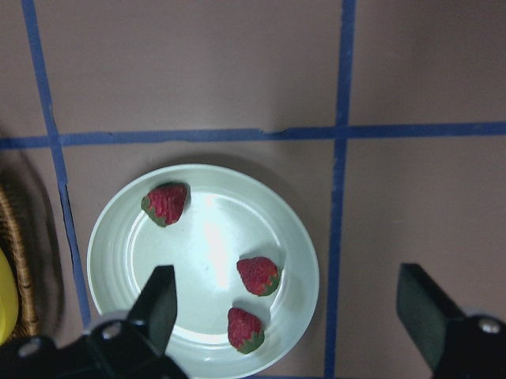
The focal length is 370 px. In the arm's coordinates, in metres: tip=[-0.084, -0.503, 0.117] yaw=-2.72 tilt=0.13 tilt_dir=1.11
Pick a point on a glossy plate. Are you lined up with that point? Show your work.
Glossy plate: pixel (234, 219)
Going straight down, the gripper lands at: (295, 189)
Offset right in the picture ≈ -0.048 m
Offset up in the picture ≈ -0.023 m
Picture right, in the arm's axes = (cos(yaw), sin(yaw)) = (cos(-2.72), sin(-2.72)) = (-0.912, -0.409)
Picture up, in the arm's axes = (-sin(yaw), cos(yaw)) = (0.409, -0.912)
Move = offset right × picture right + offset up × picture up = -0.048 × (-0.912, -0.409) + (-0.023) × (0.409, -0.912) = (0.034, 0.041) m
Target = tip + move = (-0.084, -0.503) + (0.034, 0.041) = (-0.050, -0.462) m
Distance to move = √(0.034² + 0.041²) = 0.053 m
Lined up (within 0.02 m)? 0.053 ≥ 0.02, so no
